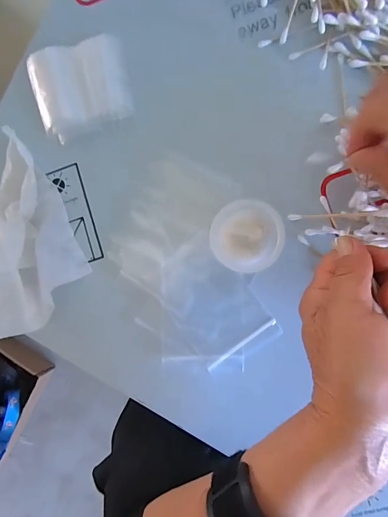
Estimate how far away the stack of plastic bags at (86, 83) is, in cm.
29.2
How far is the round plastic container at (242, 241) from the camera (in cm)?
26.2
